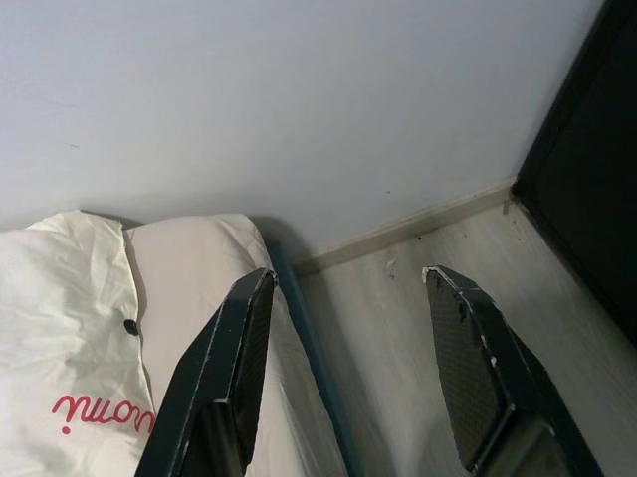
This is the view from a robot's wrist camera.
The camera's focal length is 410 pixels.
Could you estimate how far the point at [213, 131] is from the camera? 461 millimetres.
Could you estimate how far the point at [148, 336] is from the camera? 431 millimetres.
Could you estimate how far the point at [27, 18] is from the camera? 310 millimetres.
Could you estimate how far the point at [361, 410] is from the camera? 731 millimetres.
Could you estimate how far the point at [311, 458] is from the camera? 381 millimetres.
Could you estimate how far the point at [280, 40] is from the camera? 394 millimetres.
